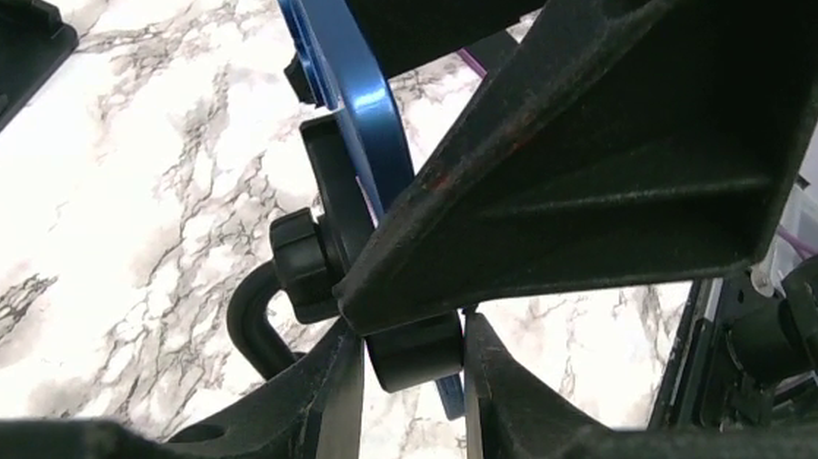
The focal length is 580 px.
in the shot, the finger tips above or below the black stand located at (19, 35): below
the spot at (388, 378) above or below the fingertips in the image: below
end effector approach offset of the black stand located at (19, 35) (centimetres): 25.8
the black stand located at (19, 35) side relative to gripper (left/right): left
